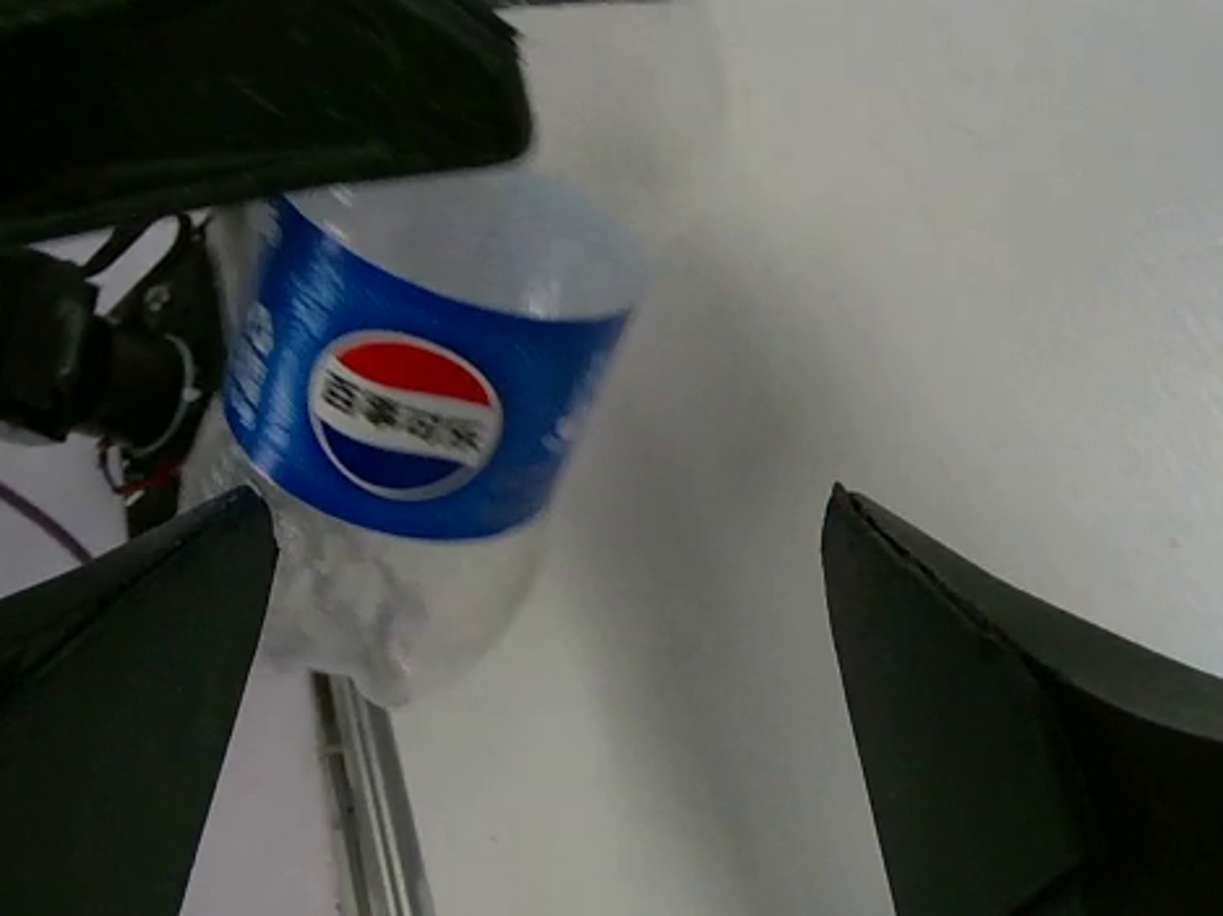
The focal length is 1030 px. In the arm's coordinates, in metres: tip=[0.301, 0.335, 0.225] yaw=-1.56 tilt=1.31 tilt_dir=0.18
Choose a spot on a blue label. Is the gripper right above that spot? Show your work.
Blue label: at (423, 408)
Going straight down, the gripper lands at: (930, 659)
Gap right in the image ≈ -0.008 m
Gap up in the image ≈ 0.011 m
Image right, in the arm's axes = (cos(yaw), sin(yaw)) = (cos(-1.56), sin(-1.56)) = (0.011, -1.000)
Image up, in the arm's axes = (-sin(yaw), cos(yaw)) = (1.000, 0.011)
Move = gap right × image right + gap up × image up = -0.008 × (0.011, -1.000) + 0.011 × (1.000, 0.011) = (0.011, 0.008) m
New position = tip + move = (0.301, 0.335) + (0.011, 0.008) = (0.312, 0.343) m
Distance to move = √(0.011² + 0.008²) = 0.014 m
Lined up (within 0.02 m)? 0.014 < 0.02, so yes
